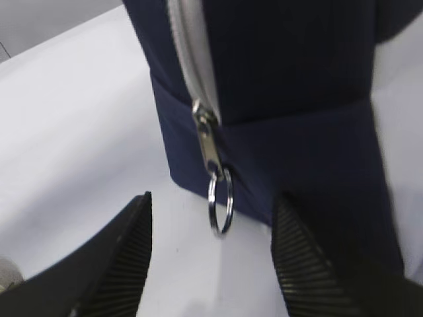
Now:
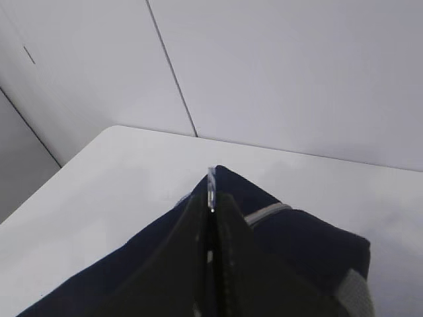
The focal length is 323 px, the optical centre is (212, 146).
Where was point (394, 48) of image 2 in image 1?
out of view
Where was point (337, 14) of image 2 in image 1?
out of view
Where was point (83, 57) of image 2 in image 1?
out of view
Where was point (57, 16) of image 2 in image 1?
out of view
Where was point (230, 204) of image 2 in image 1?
on the gripper
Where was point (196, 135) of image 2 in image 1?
out of view
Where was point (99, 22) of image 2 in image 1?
out of view
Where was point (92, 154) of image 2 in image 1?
out of view
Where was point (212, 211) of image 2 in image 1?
on the gripper
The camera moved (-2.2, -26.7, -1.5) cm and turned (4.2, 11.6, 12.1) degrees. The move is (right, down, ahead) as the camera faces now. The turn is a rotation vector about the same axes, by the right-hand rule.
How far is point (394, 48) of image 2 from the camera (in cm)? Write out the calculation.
In image 1: out of view, so can't triangulate
Estimated depth ≈ 36.2 cm
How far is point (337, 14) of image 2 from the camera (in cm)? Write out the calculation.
In image 1: out of view, so can't triangulate
Estimated depth ≈ 37.1 cm
